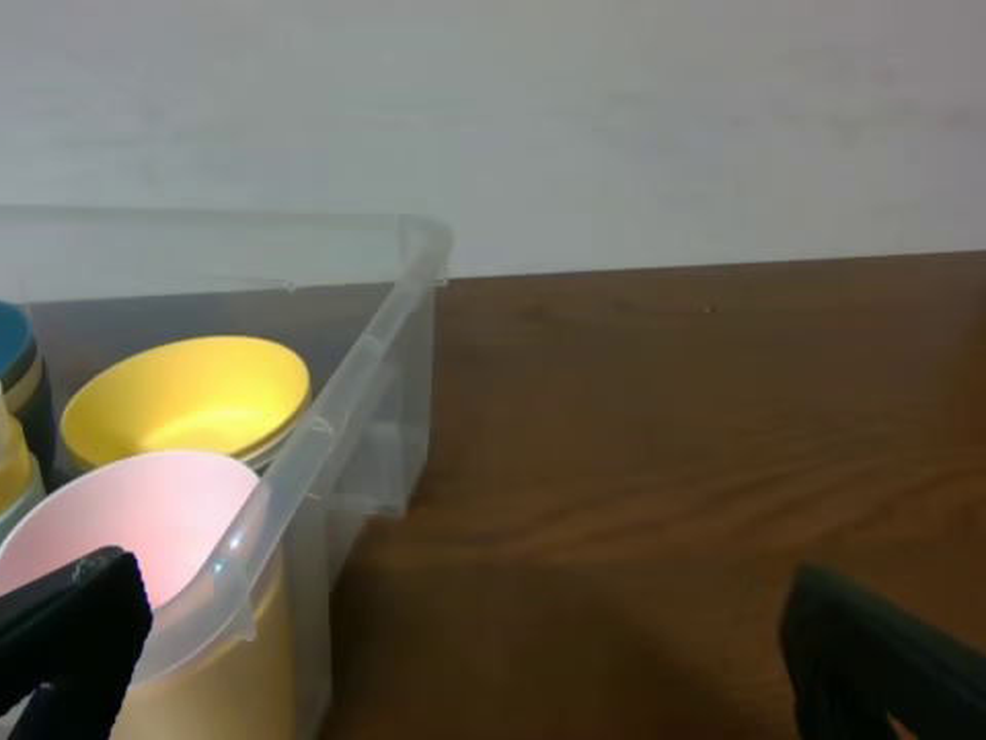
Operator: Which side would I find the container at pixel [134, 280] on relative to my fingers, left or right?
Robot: left
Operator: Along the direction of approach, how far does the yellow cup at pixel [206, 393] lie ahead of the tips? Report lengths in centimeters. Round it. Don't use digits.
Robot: twenty-five centimetres
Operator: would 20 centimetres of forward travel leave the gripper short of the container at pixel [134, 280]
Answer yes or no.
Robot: yes
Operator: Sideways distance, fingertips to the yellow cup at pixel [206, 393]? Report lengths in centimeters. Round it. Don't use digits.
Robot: thirteen centimetres to the left
